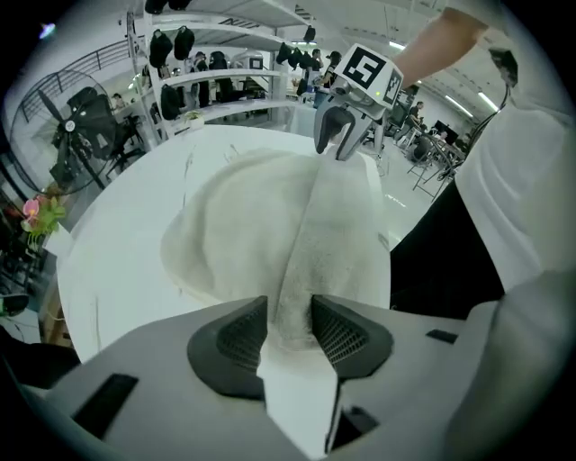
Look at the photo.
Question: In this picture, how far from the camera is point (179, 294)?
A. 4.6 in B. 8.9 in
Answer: A. 4.6 in

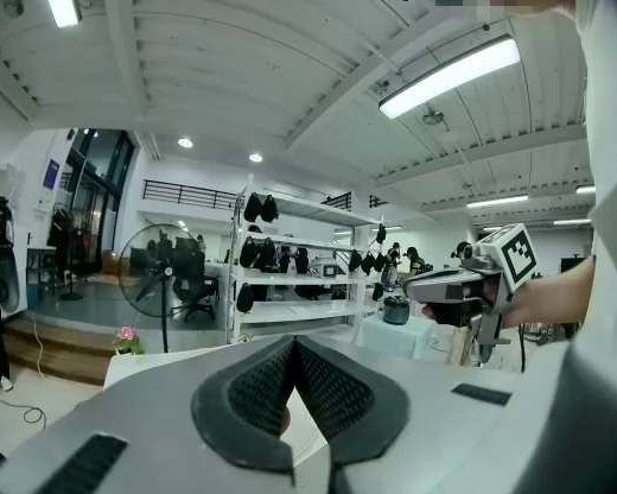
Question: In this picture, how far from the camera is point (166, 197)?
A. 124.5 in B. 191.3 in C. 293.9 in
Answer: B. 191.3 in

